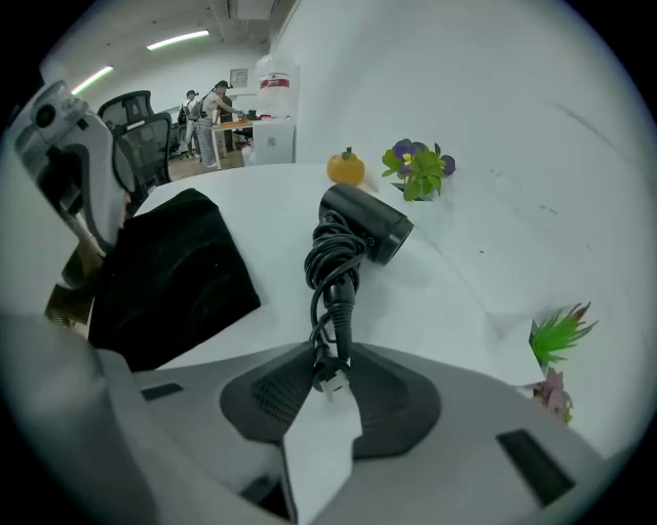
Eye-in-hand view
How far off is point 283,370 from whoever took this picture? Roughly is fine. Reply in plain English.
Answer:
Point 283,370 has a depth from the camera of 7 cm.
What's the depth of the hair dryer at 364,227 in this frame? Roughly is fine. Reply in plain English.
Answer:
The camera's distance to the hair dryer at 364,227 comes out to 16 cm.
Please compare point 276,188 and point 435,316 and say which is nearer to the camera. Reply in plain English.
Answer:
Of point 276,188 and point 435,316, the one in front from the camera's view is point 435,316.
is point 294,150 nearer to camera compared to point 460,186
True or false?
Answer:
False
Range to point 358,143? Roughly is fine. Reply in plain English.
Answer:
The picture puts point 358,143 at a depth of 39 cm.
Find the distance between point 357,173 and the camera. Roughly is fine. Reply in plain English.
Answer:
The camera depth at point 357,173 is 36 cm.
